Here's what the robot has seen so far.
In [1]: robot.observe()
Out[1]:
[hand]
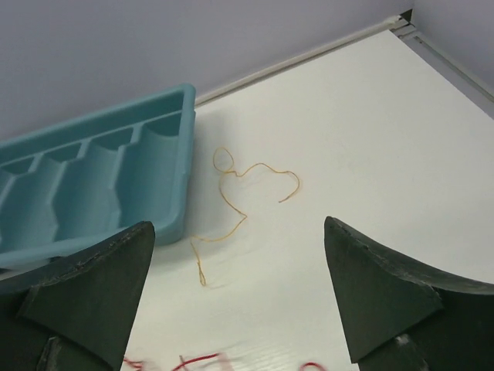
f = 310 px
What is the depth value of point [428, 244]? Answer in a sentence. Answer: Seen from the camera, point [428, 244] lies at a depth of 0.353 metres.
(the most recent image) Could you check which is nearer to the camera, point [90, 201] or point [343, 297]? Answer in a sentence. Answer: For point [90, 201] versus point [343, 297], closer to the camera is point [343, 297].
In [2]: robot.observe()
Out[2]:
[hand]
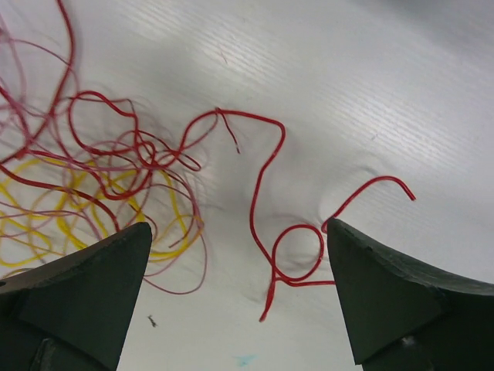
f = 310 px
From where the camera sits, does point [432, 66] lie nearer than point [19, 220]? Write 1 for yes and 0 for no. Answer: 1
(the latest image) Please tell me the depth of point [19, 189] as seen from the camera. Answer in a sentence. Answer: The picture puts point [19, 189] at a depth of 0.240 metres.
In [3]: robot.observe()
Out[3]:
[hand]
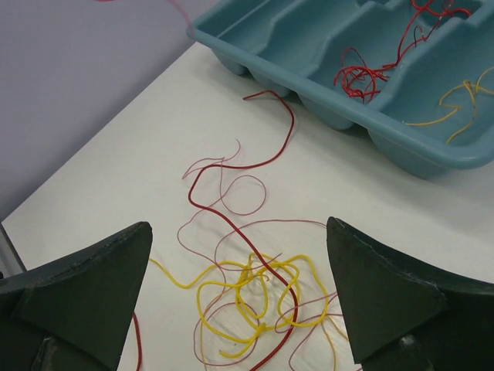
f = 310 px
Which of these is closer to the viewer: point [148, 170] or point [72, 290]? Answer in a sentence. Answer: Comparing point [148, 170] with point [72, 290], the nearer to the camera is point [72, 290].
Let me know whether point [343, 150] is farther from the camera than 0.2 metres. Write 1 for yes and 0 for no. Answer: 1
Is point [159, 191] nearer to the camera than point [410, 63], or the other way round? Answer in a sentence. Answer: Looking at point [410, 63] and point [159, 191], the camera sits closer to point [410, 63].
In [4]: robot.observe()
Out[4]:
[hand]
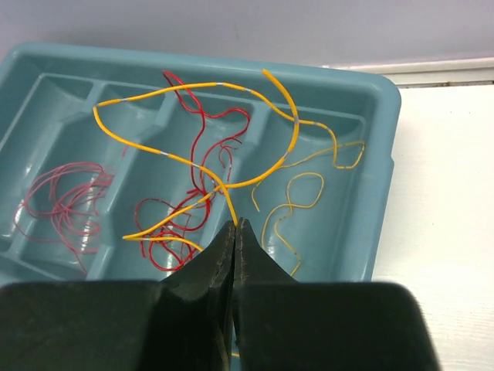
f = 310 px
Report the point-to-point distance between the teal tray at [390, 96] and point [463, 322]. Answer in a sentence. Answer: The estimated distance from point [463, 322] to the teal tray at [390, 96] is 0.217 metres.
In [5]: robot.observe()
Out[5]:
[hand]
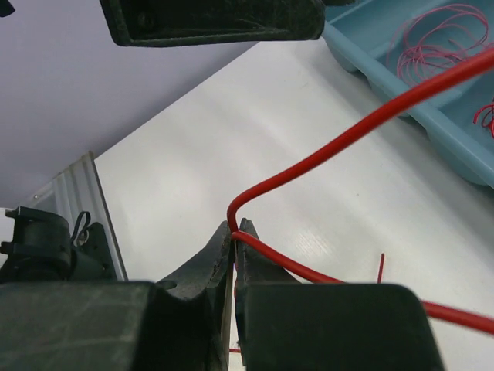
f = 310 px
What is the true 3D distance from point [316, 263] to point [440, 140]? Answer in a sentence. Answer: Point [316, 263] and point [440, 140] sit about 0.178 metres from each other.
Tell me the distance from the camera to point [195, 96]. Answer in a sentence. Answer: The camera is separated from point [195, 96] by 0.599 metres.
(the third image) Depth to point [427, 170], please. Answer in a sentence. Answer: By my estimate, point [427, 170] is 0.314 metres from the camera.
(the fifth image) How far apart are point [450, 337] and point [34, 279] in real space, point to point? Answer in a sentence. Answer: The actual distance between point [450, 337] and point [34, 279] is close to 0.422 metres.
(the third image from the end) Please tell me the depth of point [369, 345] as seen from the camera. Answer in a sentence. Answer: The estimated depth of point [369, 345] from the camera is 0.097 metres.
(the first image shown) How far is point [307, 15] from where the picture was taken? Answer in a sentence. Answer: The distance between the lens and point [307, 15] is 0.597 metres.
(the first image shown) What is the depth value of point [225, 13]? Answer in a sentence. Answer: The distance from the camera to point [225, 13] is 0.562 metres.
